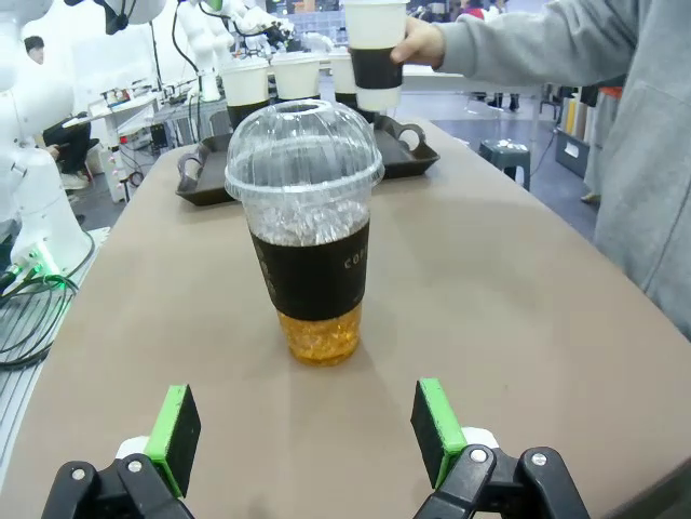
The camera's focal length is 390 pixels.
(1) What's the distance to the surface at (420, 100) from the camera position? (in m)
Solution: The surface at (420, 100) sits about 4.65 metres away.
(2) how far away is the surface at (551, 112) from the camera in this shot
(in m)
Solution: The depth is 4.26 metres.
(3) what is distance of the surface at (261, 293) to the camera
(in m)
Solution: Roughly 0.36 metres from the viewpoint.
(4) What's the distance from my viewpoint to the surface at (554, 140)? (in m)
Solution: Maybe 3.31 metres.
